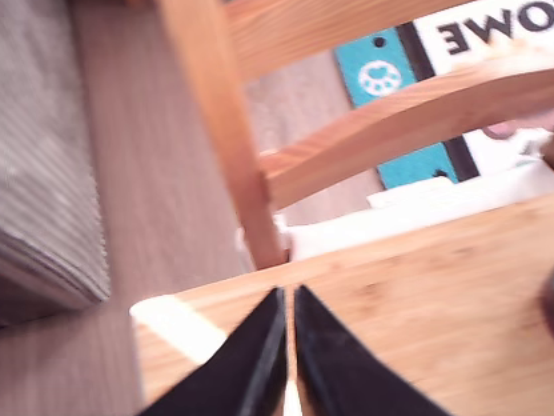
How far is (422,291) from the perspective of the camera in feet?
1.284

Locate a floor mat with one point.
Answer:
[525, 22]

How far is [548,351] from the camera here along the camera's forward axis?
0.375 m

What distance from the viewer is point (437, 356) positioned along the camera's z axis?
37.7cm

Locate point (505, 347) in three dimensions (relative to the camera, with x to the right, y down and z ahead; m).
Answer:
(0.138, 0.084, 0.376)

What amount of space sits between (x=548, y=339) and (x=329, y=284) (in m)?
0.134

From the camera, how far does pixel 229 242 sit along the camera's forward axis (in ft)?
3.760

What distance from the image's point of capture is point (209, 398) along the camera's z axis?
0.087m

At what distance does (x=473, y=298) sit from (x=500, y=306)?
16mm

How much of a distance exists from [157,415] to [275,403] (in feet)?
0.103

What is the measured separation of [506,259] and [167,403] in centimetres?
34.9

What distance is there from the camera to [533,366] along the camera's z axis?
372 millimetres

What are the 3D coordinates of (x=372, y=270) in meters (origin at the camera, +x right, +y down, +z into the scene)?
(0.062, 0.040, 0.398)

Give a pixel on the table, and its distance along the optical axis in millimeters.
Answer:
(434, 300), 389 millimeters

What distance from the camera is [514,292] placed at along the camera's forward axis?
1.272 feet

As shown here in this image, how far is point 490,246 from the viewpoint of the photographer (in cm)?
39.8
